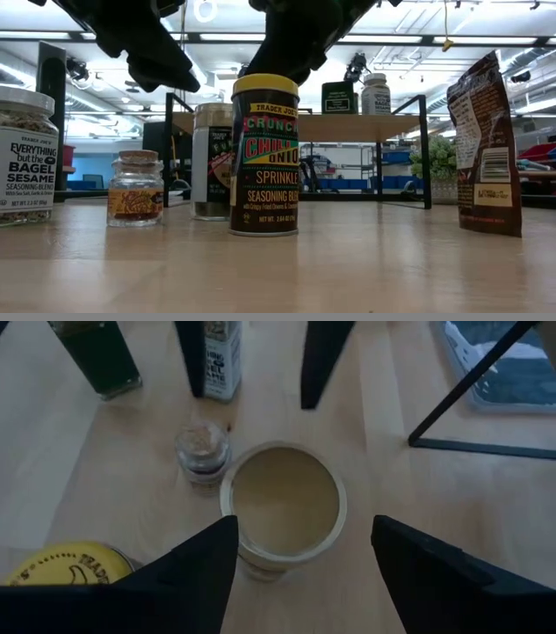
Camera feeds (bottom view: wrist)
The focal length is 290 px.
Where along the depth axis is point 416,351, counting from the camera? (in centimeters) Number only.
34.9
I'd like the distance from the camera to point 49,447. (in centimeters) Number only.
24.7
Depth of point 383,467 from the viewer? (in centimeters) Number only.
27.4
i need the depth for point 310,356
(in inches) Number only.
4.5
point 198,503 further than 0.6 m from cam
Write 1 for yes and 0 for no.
0
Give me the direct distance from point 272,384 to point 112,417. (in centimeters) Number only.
15.9
